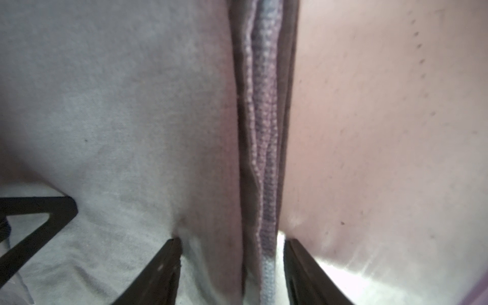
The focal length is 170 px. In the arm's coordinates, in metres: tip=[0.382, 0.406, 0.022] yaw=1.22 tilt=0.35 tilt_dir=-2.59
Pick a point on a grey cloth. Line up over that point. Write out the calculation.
Grey cloth: pixel (119, 113)
Spot straight below the gripper: (240, 245)
Error right in the image: about -0.060 m
Error up in the image: about 0.068 m
Image right, in the arm's axes = (cos(yaw), sin(yaw)) = (cos(1.22), sin(1.22)) = (0.344, 0.939)
Image up, in the arm's axes = (-sin(yaw), cos(yaw)) = (-0.939, 0.344)
Move = error right * image right + error up * image up = -0.060 * (0.344, 0.939) + 0.068 * (-0.939, 0.344) = (-0.084, -0.033) m
New position = tip + move = (0.382, 0.406) + (-0.084, -0.033) = (0.298, 0.373) m
Length of the move = sqrt((-0.084)^2 + (-0.033)^2) = 0.090 m
Lined up already (within 0.02 m)? 0.090 >= 0.02, so no
